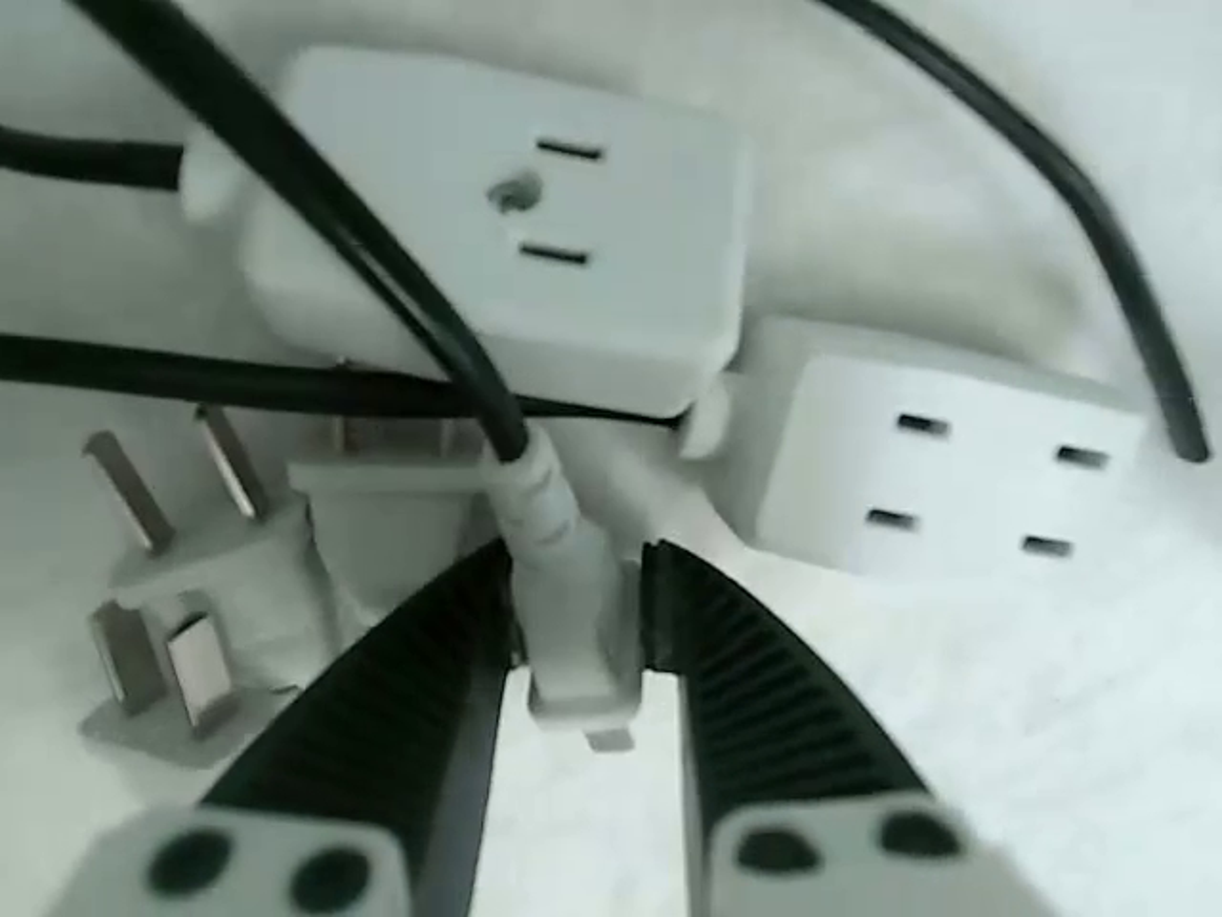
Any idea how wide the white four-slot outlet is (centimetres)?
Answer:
About 2.9 cm.
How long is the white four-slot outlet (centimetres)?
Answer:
About 4.7 cm.
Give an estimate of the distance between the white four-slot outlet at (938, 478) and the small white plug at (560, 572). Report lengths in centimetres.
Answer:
About 4.8 cm.
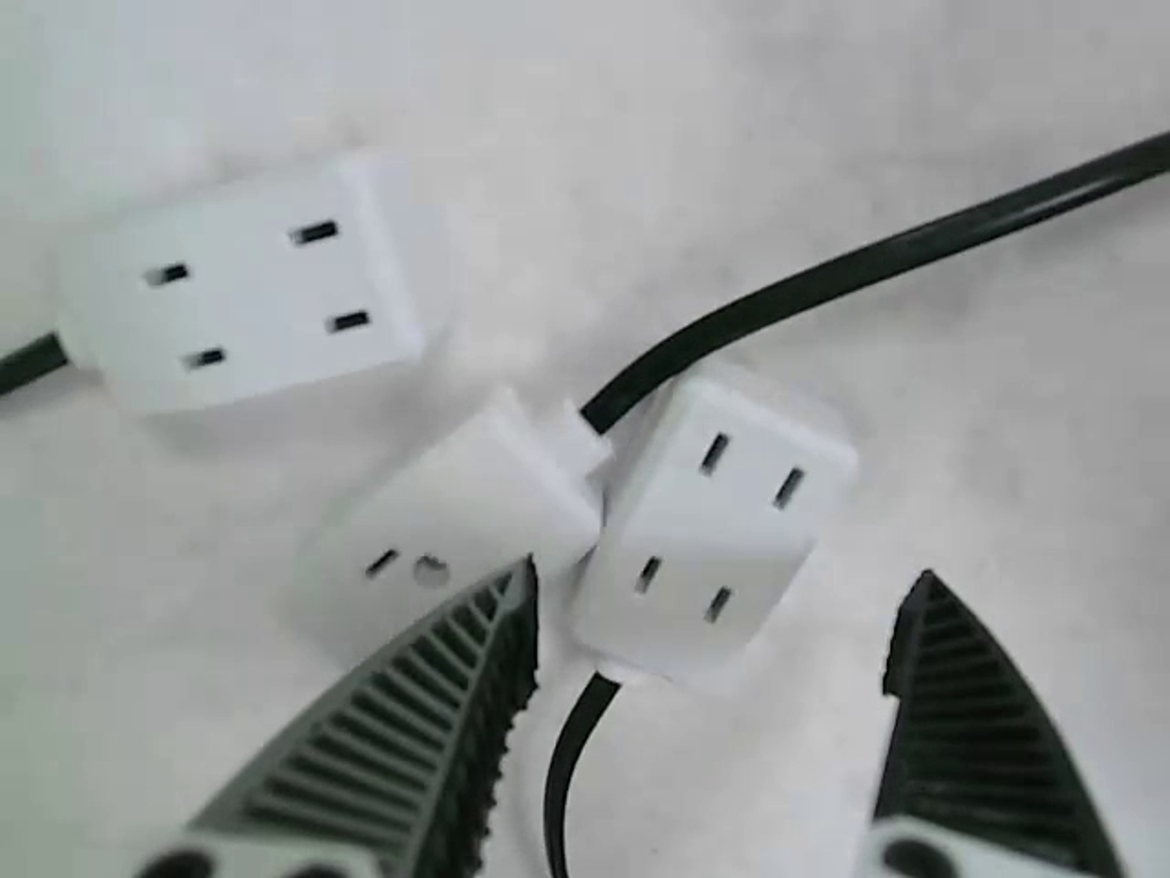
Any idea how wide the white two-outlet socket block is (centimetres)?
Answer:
About 3.1 cm.
